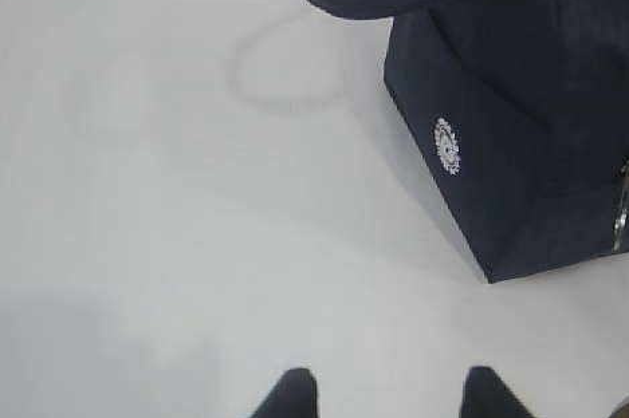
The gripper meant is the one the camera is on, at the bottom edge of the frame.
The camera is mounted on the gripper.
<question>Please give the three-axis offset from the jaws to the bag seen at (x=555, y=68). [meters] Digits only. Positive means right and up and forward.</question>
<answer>[0.076, 0.039, 0.200]</answer>
